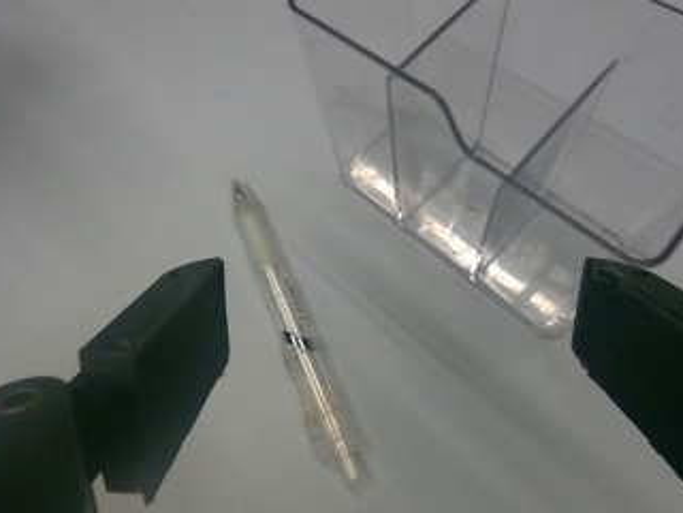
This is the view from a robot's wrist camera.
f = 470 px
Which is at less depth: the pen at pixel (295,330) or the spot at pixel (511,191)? The spot at pixel (511,191)
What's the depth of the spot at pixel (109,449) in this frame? 2.6 inches
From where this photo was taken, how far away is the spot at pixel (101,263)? 9.2 inches
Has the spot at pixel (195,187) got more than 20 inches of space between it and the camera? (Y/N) N
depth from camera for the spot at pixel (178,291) 3.2 inches
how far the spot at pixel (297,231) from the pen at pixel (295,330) 1.9 inches
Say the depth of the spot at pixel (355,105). 6.1 inches
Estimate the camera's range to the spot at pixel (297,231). 8.8 inches
